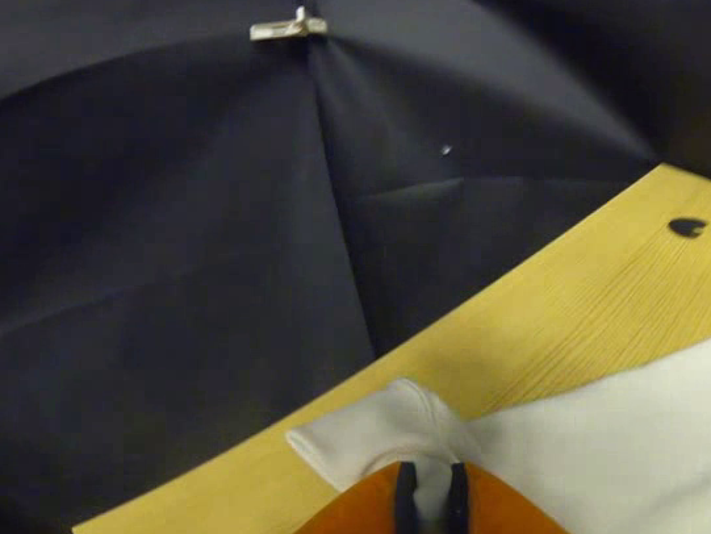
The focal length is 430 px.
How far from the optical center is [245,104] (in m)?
0.487

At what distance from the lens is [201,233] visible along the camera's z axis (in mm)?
526

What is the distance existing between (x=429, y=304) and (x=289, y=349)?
22.9 centimetres

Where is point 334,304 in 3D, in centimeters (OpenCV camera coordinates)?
(-3.3, 6.4, 63.2)

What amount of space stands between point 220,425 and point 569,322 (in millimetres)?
592

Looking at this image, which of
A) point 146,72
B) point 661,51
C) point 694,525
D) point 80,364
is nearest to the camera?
point 694,525

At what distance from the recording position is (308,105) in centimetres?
51.7

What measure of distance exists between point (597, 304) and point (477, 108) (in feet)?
1.146

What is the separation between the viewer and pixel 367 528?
0.091 meters

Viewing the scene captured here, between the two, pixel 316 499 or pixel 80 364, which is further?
pixel 80 364

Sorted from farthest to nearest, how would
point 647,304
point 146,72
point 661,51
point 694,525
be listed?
point 146,72 > point 661,51 > point 647,304 > point 694,525

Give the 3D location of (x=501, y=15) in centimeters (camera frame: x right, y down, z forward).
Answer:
(16.1, -36.2, 41.5)

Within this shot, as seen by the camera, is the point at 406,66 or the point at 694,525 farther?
the point at 406,66

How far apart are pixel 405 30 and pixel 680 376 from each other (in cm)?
51.9

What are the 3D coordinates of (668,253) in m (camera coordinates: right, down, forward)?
(0.264, -0.017, 0.286)

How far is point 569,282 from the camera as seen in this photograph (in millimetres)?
283

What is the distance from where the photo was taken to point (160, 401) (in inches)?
22.84

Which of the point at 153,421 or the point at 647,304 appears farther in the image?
the point at 153,421

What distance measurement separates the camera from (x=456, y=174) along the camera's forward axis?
0.547m

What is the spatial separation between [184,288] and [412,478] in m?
0.493

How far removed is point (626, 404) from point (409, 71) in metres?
0.492

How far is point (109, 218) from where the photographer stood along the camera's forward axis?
47.2cm

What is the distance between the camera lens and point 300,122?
52.3cm
